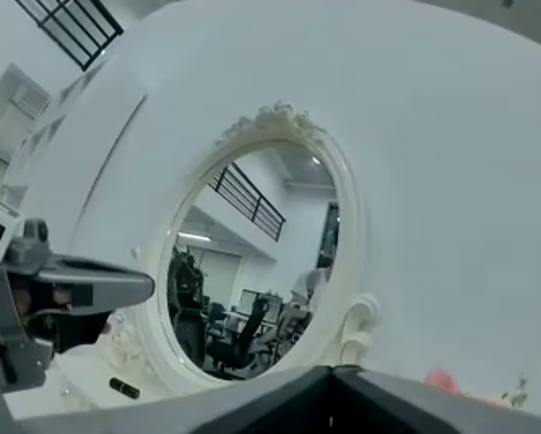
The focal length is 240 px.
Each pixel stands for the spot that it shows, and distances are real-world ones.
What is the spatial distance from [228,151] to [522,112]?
78.7 cm

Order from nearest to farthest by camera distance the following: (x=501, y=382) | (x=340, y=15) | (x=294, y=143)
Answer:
(x=501, y=382), (x=294, y=143), (x=340, y=15)

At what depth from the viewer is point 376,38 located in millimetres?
691

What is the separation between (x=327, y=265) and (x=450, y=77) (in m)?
0.62

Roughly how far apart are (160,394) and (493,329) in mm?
679

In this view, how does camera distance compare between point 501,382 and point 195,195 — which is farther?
point 195,195

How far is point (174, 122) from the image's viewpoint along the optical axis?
89.1 centimetres

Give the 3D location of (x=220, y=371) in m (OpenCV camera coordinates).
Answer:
(-0.123, 0.329, 0.486)

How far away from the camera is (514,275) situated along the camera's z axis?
0.935 ft

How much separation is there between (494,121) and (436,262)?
1.326 feet

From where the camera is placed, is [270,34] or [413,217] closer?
[413,217]

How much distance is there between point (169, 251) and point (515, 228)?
0.80 m

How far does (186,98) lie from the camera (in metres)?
0.94

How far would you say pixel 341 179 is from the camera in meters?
0.48

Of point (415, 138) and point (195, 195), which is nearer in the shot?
point (415, 138)

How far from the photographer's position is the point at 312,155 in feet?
1.85

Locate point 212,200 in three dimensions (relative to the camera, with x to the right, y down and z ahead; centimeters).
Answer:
(-16.1, -4.5, 68.9)

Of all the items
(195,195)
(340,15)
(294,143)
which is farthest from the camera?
(340,15)

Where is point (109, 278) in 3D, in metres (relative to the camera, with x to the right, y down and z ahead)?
(-0.144, 0.051, 0.205)

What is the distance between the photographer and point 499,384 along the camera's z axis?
225mm

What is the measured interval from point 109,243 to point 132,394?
1.602ft

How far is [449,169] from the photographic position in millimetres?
413

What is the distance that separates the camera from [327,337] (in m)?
0.37
